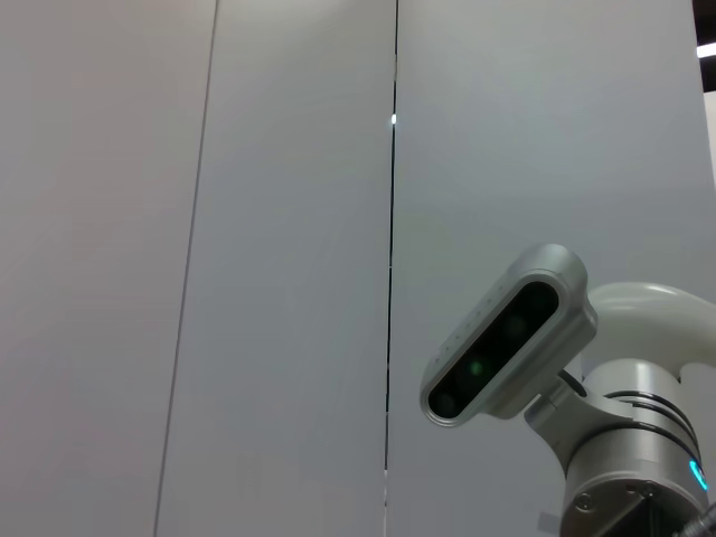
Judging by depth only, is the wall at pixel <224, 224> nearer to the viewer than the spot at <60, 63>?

no

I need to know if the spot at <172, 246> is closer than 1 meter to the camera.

yes

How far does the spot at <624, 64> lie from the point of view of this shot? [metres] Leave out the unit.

0.838

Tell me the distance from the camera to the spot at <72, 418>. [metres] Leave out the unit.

0.449

